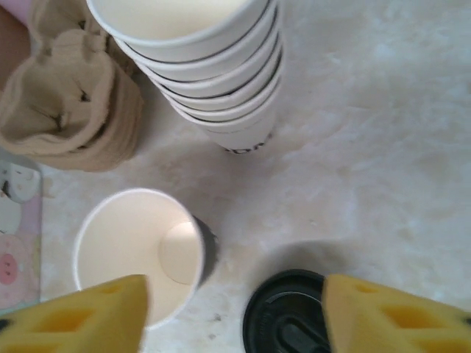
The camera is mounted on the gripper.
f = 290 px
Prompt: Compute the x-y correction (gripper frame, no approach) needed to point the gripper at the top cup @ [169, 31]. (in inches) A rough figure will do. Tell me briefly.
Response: The gripper should go 2 in left and 3 in up.

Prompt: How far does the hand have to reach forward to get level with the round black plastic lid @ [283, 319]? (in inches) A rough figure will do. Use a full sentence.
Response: The approach-axis offset between the TCP and the round black plastic lid @ [283, 319] is 3 in.

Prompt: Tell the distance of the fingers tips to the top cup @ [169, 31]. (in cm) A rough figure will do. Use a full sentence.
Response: Measured from the fingertips, the top cup @ [169, 31] is 15 cm away.

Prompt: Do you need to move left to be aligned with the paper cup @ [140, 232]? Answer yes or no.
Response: yes

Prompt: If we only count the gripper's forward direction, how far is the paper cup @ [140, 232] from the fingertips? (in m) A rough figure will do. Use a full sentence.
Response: Along where the gripper points, the separation between its tips and the paper cup @ [140, 232] is 0.14 m.

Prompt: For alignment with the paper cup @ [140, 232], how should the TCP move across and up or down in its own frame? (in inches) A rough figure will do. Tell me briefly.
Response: Move 3 in left and 3 in down.

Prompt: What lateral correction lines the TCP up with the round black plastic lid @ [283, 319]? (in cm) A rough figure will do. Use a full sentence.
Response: The side offset from the fingertips to the round black plastic lid @ [283, 319] works out to 3 cm right.

